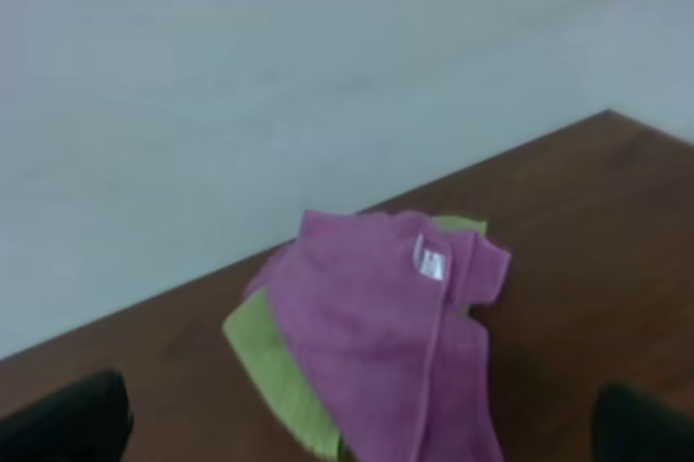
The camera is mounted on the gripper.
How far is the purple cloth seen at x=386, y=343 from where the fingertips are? 23.3 centimeters
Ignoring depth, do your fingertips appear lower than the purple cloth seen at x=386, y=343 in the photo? yes
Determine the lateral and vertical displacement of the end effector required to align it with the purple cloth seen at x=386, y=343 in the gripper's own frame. right: 1.8 centimeters and down: 12.9 centimeters
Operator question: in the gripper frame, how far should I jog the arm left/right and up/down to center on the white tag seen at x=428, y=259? right: 5.4 centimeters and down: 10.1 centimeters
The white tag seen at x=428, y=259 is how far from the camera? 37.8 centimeters
